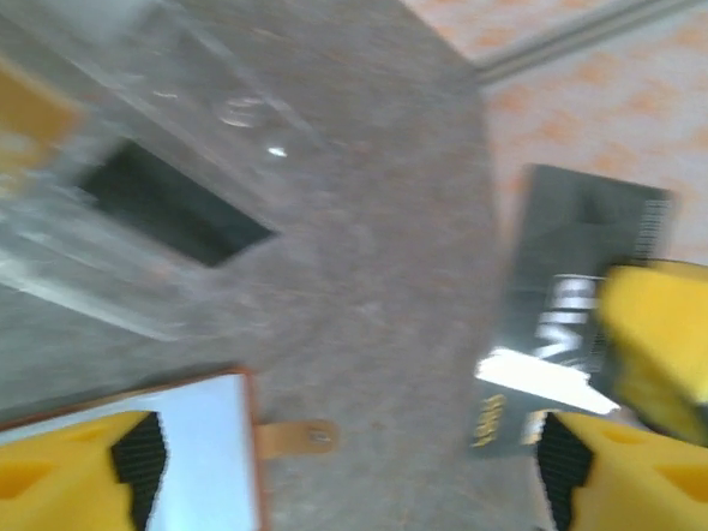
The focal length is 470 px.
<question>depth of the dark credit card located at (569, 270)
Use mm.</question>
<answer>134 mm.</answer>
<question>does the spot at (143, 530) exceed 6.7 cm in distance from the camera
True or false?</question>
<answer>True.</answer>
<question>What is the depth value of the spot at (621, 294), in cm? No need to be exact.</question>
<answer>13 cm.</answer>
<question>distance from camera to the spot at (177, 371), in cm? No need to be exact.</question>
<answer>27 cm.</answer>
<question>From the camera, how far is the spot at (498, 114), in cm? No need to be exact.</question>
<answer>79 cm.</answer>
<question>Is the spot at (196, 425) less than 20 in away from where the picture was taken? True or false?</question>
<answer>True.</answer>
